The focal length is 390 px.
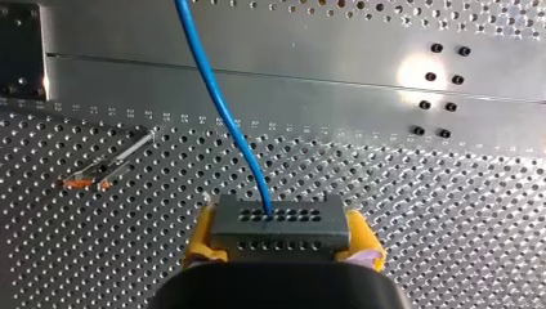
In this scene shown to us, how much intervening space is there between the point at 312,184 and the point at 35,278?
1.230ft

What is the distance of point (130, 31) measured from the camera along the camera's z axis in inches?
16.13

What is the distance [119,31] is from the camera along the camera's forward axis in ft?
1.344

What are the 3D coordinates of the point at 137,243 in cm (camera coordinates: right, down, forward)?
(-17.2, 9.8, 48.6)

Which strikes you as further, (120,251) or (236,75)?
(120,251)

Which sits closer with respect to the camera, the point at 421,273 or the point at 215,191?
the point at 215,191

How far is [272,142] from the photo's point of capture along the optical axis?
1.467 ft

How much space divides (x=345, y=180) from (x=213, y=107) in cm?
17.7

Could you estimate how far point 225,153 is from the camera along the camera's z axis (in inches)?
17.77

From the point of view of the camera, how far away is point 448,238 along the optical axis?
1.593 ft

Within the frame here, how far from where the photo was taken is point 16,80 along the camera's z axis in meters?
0.420

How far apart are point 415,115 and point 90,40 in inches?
14.25

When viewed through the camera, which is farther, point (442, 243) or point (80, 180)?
point (442, 243)

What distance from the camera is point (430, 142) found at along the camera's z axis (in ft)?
1.469

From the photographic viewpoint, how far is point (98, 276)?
0.499 m

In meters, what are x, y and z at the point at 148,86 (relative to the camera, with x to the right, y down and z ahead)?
(-0.138, -0.086, 0.428)

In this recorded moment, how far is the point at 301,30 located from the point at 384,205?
0.227 m
